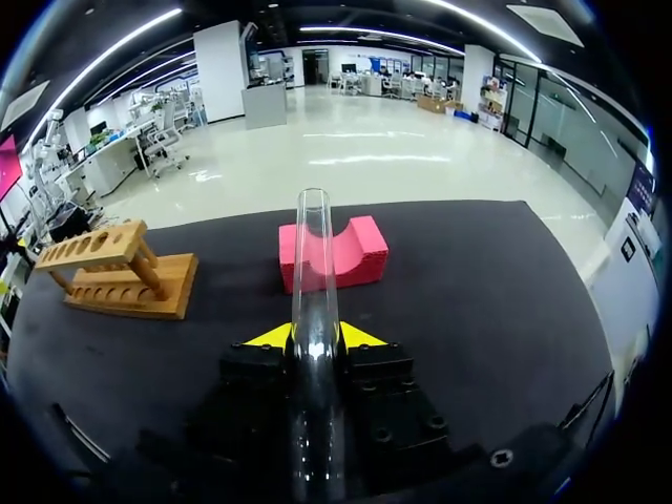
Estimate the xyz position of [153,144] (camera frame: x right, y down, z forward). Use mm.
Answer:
(-2374, -1415, 2209)

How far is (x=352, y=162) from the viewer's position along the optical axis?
219.9 centimetres

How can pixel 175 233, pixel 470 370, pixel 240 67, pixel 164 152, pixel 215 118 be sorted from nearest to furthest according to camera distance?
pixel 470 370, pixel 175 233, pixel 164 152, pixel 240 67, pixel 215 118

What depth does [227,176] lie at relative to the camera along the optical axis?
206.0cm

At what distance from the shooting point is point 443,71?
4.040m

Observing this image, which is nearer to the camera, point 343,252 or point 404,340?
point 404,340

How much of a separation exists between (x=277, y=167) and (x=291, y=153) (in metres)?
0.356

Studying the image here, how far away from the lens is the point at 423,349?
5.48 inches

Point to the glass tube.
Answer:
(311,263)

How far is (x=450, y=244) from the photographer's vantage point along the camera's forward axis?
0.215 metres

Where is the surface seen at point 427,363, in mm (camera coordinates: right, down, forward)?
(76, 86, 131)

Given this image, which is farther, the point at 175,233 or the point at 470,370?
the point at 175,233

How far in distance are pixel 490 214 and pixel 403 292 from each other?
21.5 centimetres

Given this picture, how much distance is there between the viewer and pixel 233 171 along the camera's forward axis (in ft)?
7.014

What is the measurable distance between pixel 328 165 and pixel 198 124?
390.0 centimetres

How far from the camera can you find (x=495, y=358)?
122mm

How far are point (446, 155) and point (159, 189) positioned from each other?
11.841 ft

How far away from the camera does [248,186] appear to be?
1.895 m
